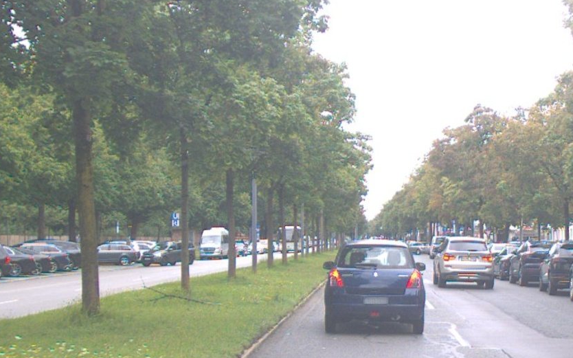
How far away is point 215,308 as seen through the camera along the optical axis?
21185mm

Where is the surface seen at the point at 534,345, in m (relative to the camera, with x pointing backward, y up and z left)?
(-16.19, -2.36, -3.69)

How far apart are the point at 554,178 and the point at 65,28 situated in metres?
31.7

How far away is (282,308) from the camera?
21398mm

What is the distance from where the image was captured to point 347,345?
16352 mm

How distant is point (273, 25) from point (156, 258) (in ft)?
200

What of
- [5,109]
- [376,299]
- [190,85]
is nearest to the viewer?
[376,299]

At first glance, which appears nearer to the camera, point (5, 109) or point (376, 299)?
point (376, 299)

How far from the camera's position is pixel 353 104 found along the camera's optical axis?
4301 centimetres

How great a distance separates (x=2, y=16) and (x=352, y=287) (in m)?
6.36

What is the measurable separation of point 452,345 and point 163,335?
4.26 meters

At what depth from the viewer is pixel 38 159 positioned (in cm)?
6006

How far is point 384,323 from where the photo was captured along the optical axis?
17369 mm

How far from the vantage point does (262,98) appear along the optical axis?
76.1ft

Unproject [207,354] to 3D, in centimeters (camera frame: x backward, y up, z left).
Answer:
(-1301, -195, 92)

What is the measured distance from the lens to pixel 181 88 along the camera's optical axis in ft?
68.0

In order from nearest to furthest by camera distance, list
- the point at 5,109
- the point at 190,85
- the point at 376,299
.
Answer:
the point at 376,299 → the point at 190,85 → the point at 5,109

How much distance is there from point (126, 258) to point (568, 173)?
45203 millimetres

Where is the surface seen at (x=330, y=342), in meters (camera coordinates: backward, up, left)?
(-16.60, -2.34, -0.65)

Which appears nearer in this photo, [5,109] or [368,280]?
[368,280]

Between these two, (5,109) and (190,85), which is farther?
(5,109)

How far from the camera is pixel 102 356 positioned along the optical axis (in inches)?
495

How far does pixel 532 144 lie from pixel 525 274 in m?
7.12
